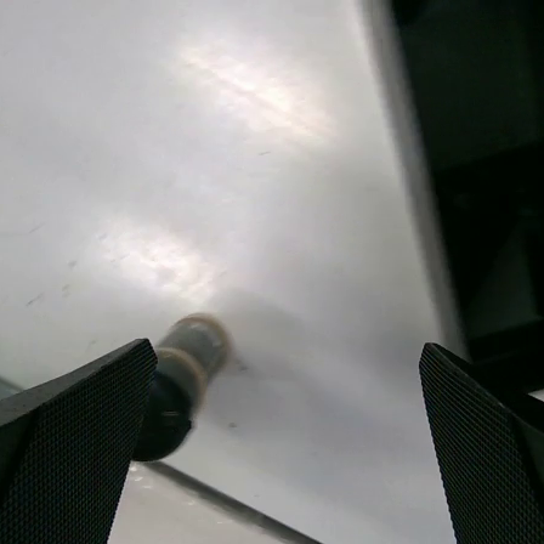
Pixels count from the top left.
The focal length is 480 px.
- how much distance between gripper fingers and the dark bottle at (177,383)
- 5.9 cm.
